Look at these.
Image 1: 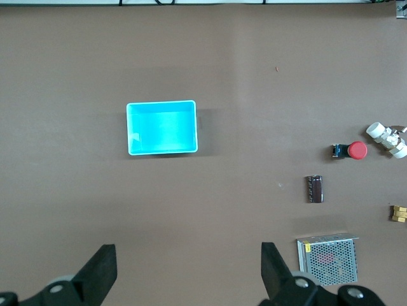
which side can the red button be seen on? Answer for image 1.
right
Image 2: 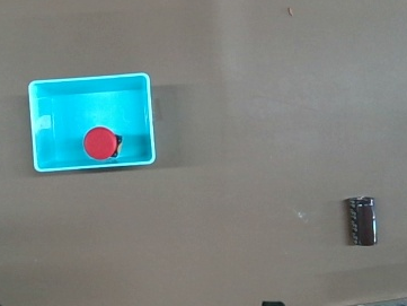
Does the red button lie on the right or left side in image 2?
left
